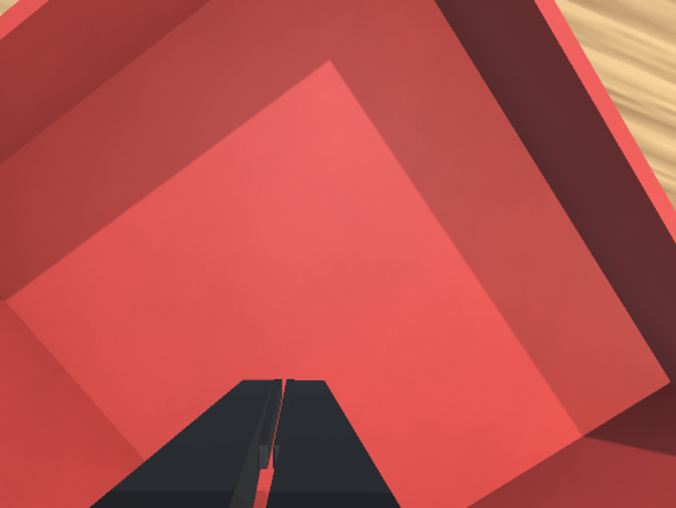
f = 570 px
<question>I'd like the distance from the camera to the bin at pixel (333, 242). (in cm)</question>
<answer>23.8 cm</answer>
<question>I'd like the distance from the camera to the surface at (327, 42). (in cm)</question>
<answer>22.2 cm</answer>
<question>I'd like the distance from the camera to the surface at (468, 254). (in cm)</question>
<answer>23.9 cm</answer>
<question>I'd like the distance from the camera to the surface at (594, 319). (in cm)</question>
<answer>24.5 cm</answer>
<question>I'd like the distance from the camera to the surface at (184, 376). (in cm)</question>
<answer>24.9 cm</answer>
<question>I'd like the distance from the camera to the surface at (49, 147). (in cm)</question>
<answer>22.9 cm</answer>
